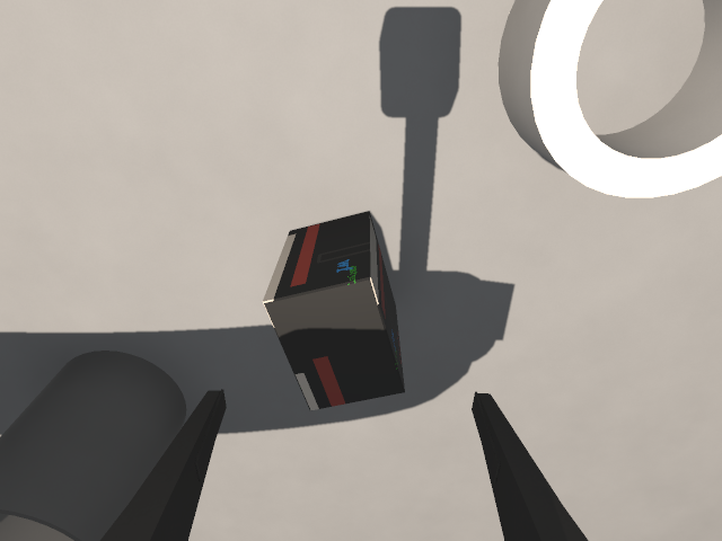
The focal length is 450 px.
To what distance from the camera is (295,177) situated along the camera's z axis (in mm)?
240

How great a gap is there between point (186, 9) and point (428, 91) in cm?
11.7

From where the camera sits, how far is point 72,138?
0.761 ft

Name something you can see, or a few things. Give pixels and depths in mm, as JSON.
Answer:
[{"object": "box", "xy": [336, 313], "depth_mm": 189}, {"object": "mug", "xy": [86, 446], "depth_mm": 236}]

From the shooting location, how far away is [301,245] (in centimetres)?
23.0

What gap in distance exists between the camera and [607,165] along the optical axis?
18.7 cm

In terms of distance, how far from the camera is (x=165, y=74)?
0.713 ft

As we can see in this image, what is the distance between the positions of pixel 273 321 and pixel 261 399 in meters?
0.14

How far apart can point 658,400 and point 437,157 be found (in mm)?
235

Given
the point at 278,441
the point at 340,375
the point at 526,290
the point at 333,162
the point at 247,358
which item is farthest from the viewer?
the point at 278,441

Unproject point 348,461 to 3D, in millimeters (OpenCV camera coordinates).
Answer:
(-10, 145, 343)

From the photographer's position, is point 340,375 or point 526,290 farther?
point 526,290

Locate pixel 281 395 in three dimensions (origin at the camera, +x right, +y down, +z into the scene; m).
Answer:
(-0.055, 0.086, 0.312)

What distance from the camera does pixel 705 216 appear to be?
0.25 metres

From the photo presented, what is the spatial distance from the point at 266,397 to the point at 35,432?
13.0 centimetres

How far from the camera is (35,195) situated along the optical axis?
247mm

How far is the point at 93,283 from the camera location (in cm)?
27.2

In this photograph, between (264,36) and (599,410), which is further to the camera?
(599,410)
